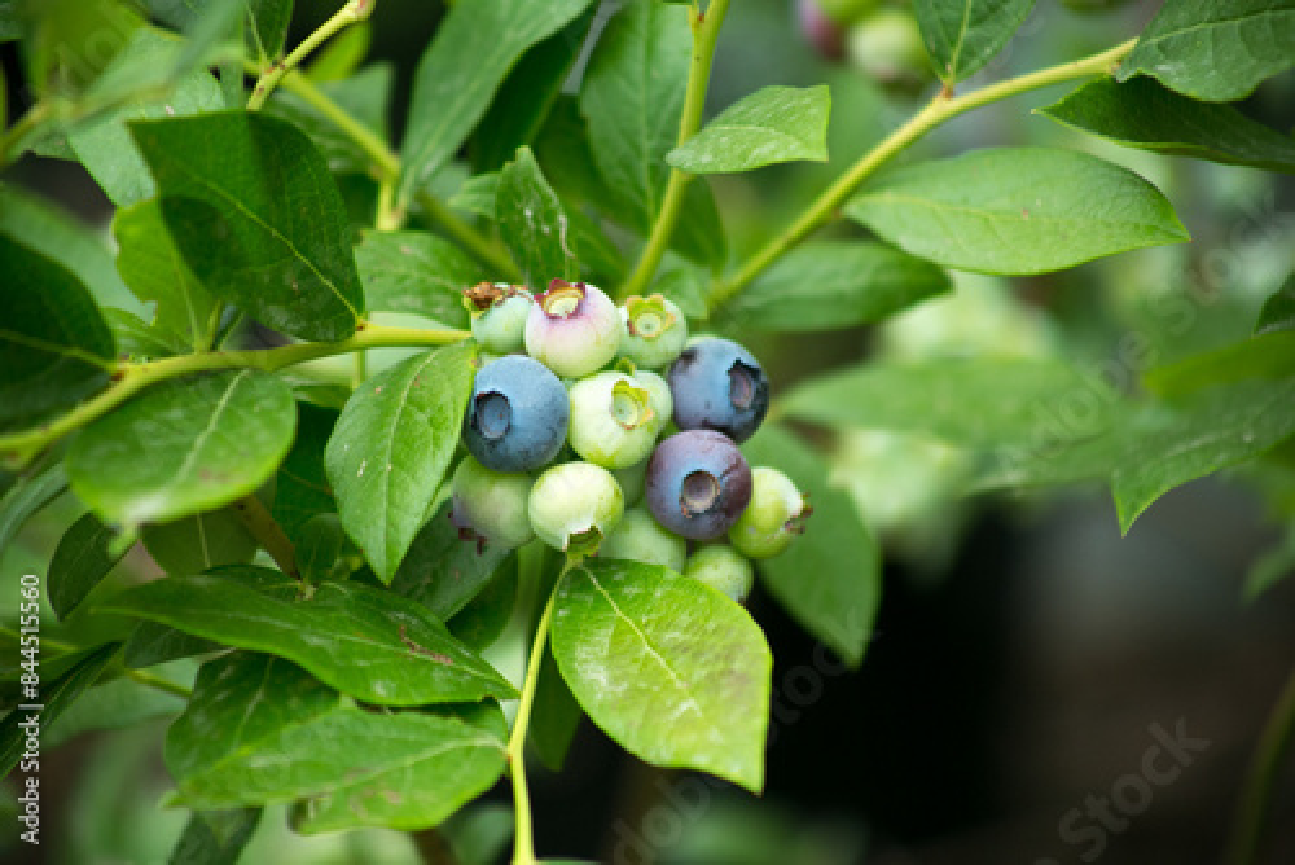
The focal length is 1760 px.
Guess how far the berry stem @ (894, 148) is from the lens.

25.2 centimetres or so.

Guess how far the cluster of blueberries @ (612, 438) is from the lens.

21.7 centimetres or so.

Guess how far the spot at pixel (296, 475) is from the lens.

23.5 centimetres or so.

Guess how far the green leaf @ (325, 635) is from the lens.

20.3 centimetres or so.

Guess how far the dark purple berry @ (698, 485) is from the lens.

22.2 centimetres or so.

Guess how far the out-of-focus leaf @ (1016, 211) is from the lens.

24.1 centimetres or so.

